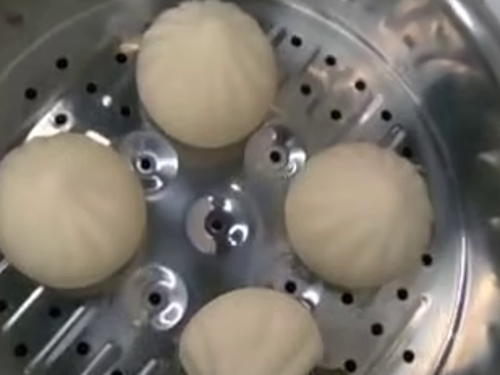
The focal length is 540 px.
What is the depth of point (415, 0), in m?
0.242
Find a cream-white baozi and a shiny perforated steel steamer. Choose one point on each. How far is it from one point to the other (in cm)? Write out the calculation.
Cream-white baozi: at (206, 63), depth ≈ 24.5 cm
Shiny perforated steel steamer: at (0, 353), depth ≈ 25.8 cm
Offset across the image ≈ 16.7 cm
Depth offset = 25.8 - 24.5 = 1.3 cm
Distance = √(offset across the image² + depth offset²) = √(16.7² + 1.3²) = 16.8 cm
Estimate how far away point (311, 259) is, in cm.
25.9
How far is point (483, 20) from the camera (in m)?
0.227
